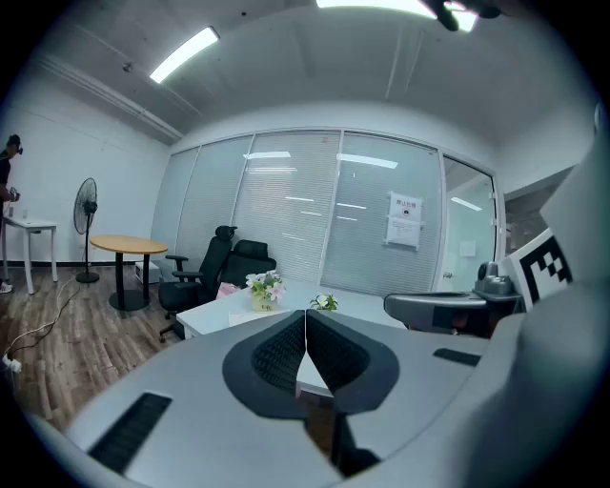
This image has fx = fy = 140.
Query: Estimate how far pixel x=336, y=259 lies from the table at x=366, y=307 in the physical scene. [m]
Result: 0.51 m.
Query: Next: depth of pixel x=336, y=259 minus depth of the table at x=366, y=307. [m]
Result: 0.39 m.
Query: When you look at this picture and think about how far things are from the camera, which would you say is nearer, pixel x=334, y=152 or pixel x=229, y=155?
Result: Pixel x=334, y=152.
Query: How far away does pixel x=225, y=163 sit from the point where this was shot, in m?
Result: 1.65 m.
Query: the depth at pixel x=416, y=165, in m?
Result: 1.17 m.
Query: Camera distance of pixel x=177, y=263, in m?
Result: 1.24 m.
